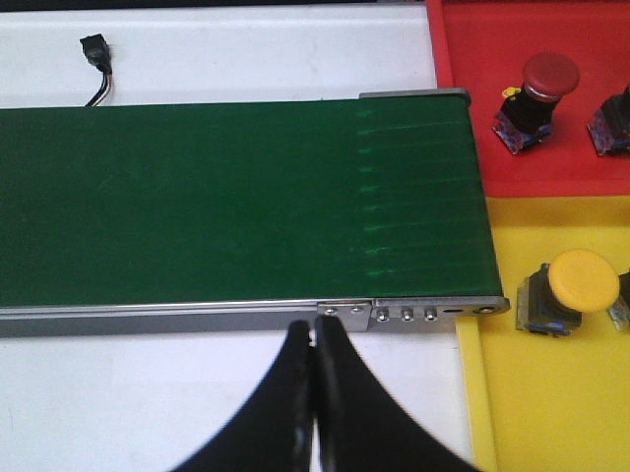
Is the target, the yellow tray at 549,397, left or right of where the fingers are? Looks like right.
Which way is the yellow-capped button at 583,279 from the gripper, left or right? It's right for the yellow-capped button at 583,279.
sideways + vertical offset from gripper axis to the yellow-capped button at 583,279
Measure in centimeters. The sideways and vertical offset from the gripper's axis to the yellow-capped button at 583,279 is 15.0 centimeters right and 5.6 centimeters down.
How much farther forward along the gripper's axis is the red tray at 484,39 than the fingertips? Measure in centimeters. The red tray at 484,39 is 39.4 centimeters ahead.
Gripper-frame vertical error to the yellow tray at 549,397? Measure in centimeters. The gripper's vertical error to the yellow tray at 549,397, expressed in its own frame, is 14.9 centimeters down.
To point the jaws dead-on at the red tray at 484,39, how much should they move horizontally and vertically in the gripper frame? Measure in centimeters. To line the gripper up with the red tray at 484,39 in its own frame, it should move 15.7 centimeters right and 7.3 centimeters up.
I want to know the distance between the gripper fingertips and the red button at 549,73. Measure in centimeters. approx 31.0 centimeters
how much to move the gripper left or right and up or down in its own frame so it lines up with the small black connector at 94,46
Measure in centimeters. Move the gripper 20.6 centimeters left and 6.6 centimeters up.
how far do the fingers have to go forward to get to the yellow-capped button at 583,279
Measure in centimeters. Close to 15.2 centimeters.
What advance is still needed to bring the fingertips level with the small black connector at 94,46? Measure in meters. Something like 0.382 meters.
